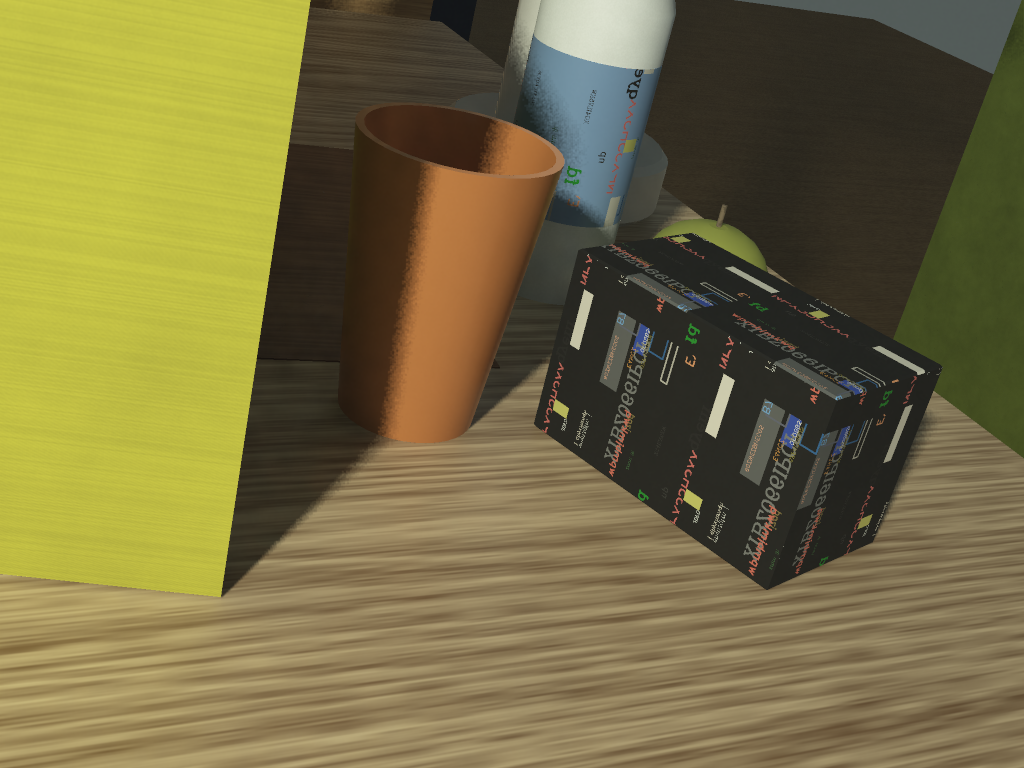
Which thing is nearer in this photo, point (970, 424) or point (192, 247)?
point (192, 247)

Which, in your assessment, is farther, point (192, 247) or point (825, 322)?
point (825, 322)

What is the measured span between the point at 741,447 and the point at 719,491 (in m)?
0.019

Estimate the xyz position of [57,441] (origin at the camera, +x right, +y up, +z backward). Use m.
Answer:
(-0.122, -0.015, -0.368)

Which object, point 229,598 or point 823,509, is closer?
point 229,598

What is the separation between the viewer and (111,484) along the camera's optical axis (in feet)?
1.233

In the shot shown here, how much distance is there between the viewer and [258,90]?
330 mm

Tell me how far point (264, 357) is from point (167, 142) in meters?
0.207

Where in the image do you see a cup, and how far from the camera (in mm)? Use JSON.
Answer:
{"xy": [434, 261], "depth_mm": 462}

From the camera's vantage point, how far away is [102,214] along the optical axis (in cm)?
34.0

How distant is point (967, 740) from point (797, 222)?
9.961 feet

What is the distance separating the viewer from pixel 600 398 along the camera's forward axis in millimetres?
505

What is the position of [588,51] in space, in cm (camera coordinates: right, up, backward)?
(3.3, 14.4, -59.3)

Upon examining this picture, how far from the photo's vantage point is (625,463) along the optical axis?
0.502 meters

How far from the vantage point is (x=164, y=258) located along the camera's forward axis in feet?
1.138

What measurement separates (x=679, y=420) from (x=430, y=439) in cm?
9.2

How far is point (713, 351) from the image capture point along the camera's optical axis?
0.464m

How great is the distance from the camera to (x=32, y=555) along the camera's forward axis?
384mm
